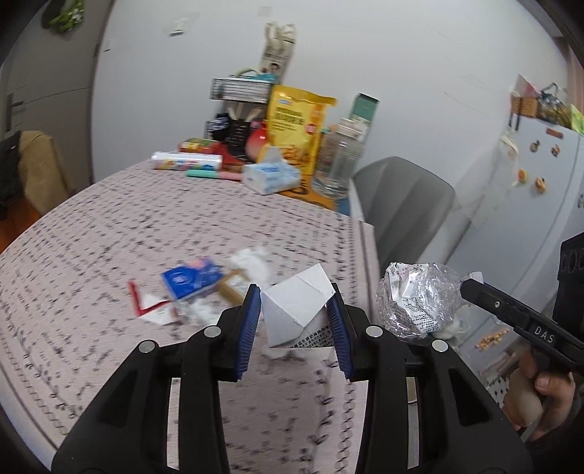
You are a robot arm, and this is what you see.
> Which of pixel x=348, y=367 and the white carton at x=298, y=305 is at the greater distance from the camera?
white carton at x=298, y=305
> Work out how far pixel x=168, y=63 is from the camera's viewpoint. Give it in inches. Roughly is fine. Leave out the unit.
32
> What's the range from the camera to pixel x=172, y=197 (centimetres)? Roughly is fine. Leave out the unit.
43
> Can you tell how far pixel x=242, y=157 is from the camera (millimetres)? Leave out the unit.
766
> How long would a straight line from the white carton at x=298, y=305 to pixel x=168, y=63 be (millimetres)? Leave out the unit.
1355
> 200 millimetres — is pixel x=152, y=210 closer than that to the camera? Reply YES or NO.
NO
